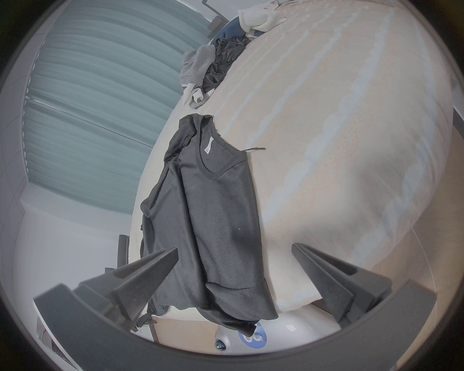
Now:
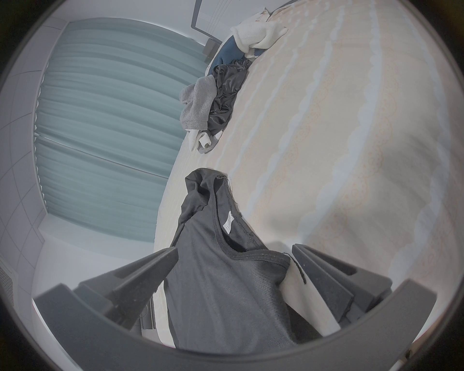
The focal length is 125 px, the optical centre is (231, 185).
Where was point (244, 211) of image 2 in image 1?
[222, 132]
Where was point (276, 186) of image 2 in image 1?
[247, 108]
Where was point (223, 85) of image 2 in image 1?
[222, 54]
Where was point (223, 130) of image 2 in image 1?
[215, 88]
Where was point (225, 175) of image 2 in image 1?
[212, 116]
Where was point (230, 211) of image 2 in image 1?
[211, 136]
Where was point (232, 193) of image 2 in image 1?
[214, 125]
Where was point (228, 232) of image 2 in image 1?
[208, 152]
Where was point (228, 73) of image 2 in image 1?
[228, 45]
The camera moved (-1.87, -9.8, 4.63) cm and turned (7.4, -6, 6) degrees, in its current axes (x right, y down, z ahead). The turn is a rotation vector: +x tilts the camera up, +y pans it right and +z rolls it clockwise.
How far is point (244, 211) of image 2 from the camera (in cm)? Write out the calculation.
Same point in image 1: (222, 132)
Lens distortion: small
Without the rotation = (222, 132) rotated by (-7.4, 6, -6) degrees = (231, 151)
Parallax in y = 151 - 211 = -60 px
Pixels from centre = 151 - 185 = -34 px
Depth = (focal length × move down - pixels from centre × move ahead) / parallax = (125 × (-9.8) - (-34) × 4.63) / (-60) = (-1225 - (-157.42)) / (-60) = -1067.58 / (-60) = 17.8 cm
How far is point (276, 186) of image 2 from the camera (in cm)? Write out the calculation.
Same point in image 1: (247, 108)
Lens distortion: too large to triangulate
Depth ≈ 13.7 cm
